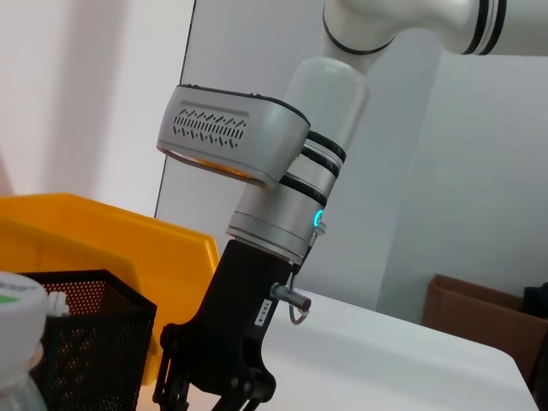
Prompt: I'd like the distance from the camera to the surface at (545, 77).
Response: ~2529 mm.

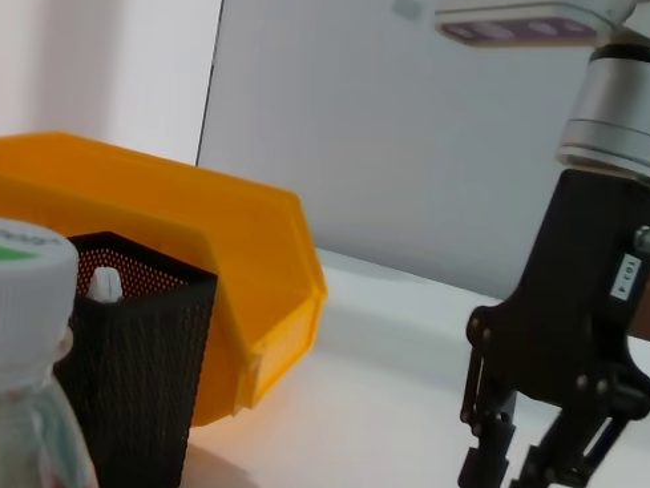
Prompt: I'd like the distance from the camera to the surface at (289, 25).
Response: ~858 mm.

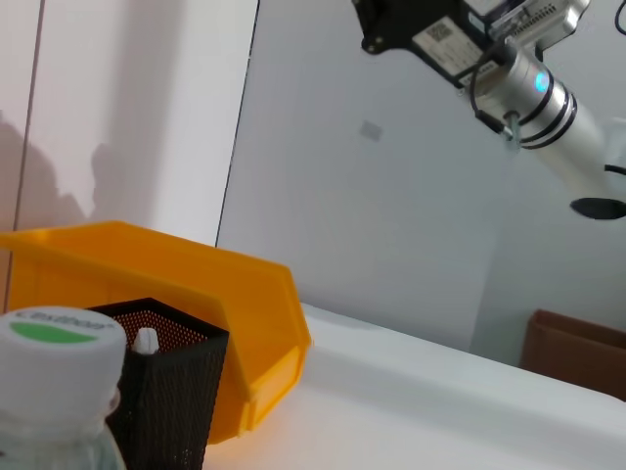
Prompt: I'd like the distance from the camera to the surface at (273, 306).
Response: ~527 mm.

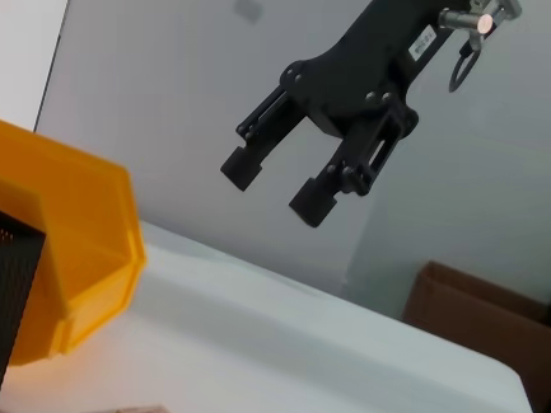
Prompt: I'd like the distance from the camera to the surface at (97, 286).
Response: ~461 mm.

